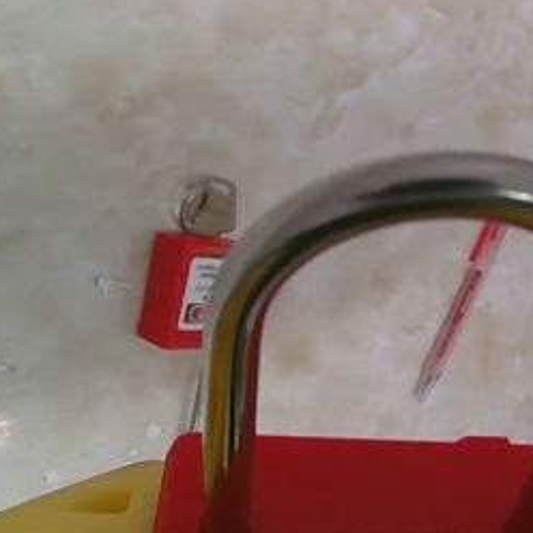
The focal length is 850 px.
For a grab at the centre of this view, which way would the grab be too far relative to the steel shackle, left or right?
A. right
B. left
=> B. left
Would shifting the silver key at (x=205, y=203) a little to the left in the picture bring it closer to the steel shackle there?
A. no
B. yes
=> A. no
